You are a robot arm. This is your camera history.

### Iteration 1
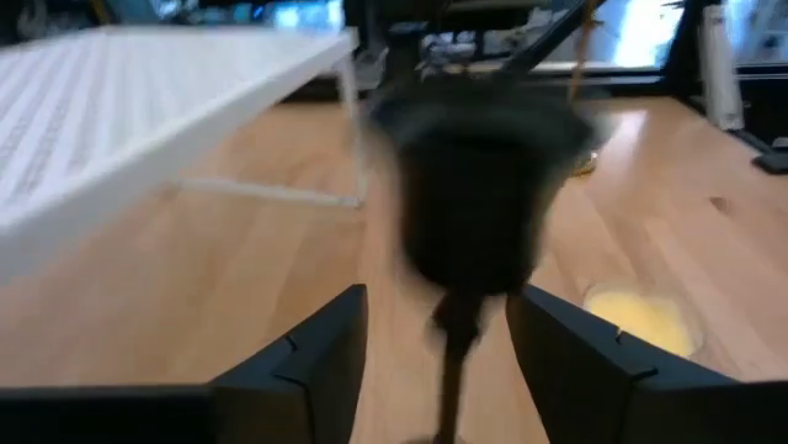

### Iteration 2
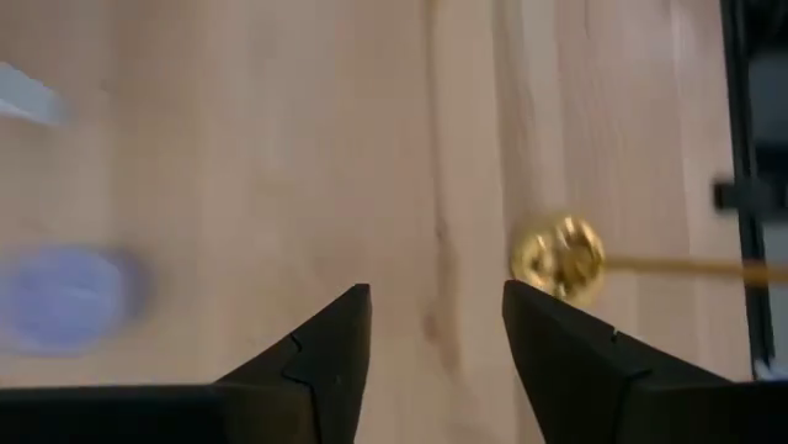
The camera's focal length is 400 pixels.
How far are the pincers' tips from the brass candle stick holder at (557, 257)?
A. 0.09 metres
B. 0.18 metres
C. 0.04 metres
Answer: B. 0.18 metres
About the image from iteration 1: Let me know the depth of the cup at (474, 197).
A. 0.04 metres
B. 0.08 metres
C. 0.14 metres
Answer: B. 0.08 metres
